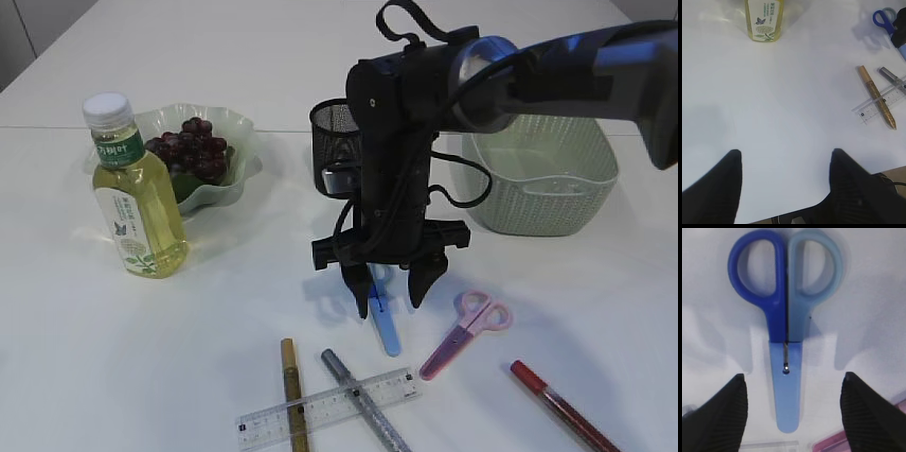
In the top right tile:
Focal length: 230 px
What's the z-distance of the bottle at pixel <763, 18> from the camera? Measure in centimetres. Roughly is fine. 35 centimetres
From this vantage point, how far off is the spot at pixel <852, 214>? Measure in centimetres. Roughly is fine. 9 centimetres
What's the z-distance of the spot at pixel <894, 129> from the camera? Measure in centimetres. Roughly is fine. 43 centimetres
Relative to the camera, is the spot at pixel <712, 89> nearer than the spot at pixel <869, 30>? yes
Can you tell how far the spot at pixel <812, 149> is from the camera? Measure in centimetres. Roughly is fine. 40 centimetres
